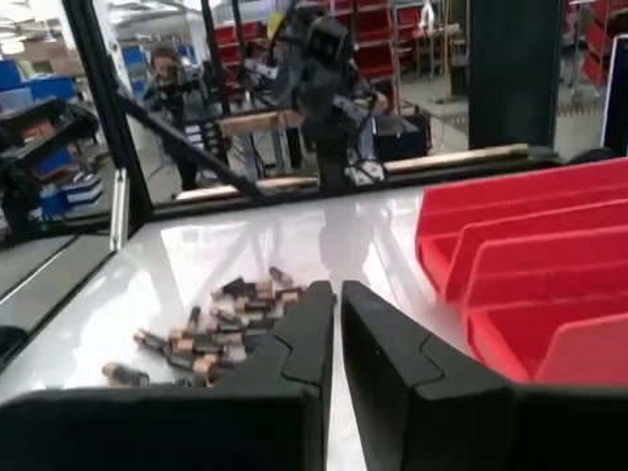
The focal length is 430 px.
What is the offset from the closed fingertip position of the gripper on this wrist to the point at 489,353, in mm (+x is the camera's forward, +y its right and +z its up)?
(172, 109, -60)

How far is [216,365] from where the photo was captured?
366 mm

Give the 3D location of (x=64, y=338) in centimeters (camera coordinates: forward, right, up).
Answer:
(45.0, -27.4, -11.3)

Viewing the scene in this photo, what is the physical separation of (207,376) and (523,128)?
3.22 m

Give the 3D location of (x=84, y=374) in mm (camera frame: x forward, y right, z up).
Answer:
(388, -217, -131)

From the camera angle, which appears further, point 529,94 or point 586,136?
point 586,136

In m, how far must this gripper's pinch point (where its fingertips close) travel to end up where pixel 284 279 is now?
0.39

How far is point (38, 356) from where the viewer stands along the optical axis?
1.395 ft

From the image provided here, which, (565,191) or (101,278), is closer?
(565,191)

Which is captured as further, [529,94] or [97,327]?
[529,94]

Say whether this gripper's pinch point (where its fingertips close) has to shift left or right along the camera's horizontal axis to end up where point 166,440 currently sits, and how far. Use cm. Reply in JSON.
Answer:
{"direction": "left", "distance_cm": 1.7}

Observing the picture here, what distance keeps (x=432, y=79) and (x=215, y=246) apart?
17.995ft

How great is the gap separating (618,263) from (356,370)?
0.29 m

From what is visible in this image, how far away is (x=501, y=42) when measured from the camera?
2830mm

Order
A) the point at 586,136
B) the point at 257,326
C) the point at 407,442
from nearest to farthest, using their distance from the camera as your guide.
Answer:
the point at 407,442 → the point at 257,326 → the point at 586,136

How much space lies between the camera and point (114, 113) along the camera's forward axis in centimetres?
69.6

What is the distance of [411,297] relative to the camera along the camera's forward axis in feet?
1.43

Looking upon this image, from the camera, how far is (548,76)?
285.8cm

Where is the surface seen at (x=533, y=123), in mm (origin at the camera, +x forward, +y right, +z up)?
(3001, 1524, 781)

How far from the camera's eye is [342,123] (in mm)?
567

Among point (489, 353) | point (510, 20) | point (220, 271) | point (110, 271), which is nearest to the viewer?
point (489, 353)

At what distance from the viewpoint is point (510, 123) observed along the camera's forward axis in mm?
3045

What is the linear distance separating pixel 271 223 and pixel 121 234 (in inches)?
10.12

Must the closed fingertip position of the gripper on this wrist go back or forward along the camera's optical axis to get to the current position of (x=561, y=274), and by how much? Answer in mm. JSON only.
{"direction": "forward", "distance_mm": 193}

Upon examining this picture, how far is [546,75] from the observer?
112.49 inches

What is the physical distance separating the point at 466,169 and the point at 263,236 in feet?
1.26

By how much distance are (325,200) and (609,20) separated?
5.31m
